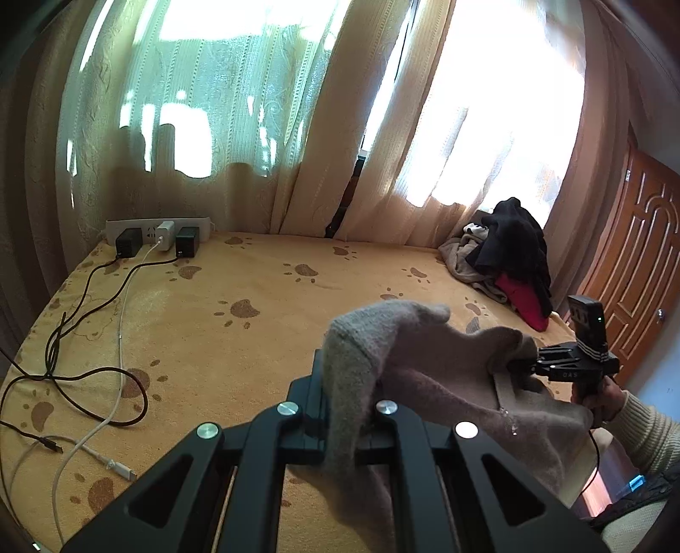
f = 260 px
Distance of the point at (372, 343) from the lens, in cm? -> The camera is 9.1 centimeters from the point at (372, 343).
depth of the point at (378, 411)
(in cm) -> Roughly 8.0 centimeters.
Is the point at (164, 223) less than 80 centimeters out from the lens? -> yes
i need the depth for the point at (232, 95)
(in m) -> Roughly 0.383 meters.
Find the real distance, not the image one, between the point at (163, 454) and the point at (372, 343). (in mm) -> Around 217 millimeters, point to point.
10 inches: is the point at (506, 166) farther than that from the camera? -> yes
